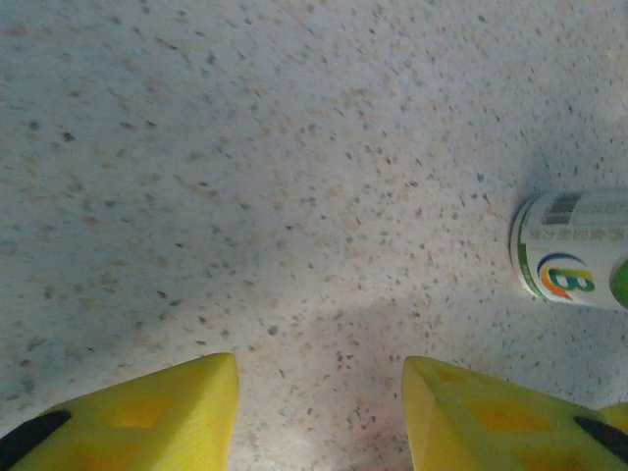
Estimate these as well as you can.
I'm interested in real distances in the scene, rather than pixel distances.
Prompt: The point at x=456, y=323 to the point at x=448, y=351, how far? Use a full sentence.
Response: In the real scene, the point at x=456, y=323 and the point at x=448, y=351 are separated by 0.5 in, point to point.

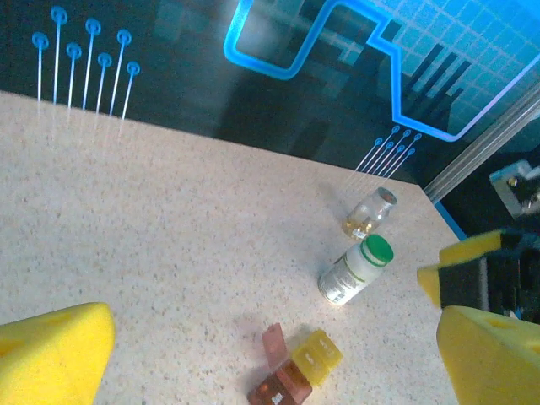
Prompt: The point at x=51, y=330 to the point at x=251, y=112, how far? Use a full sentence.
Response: In the real scene, the point at x=51, y=330 and the point at x=251, y=112 are separated by 21.1 in, point to point.

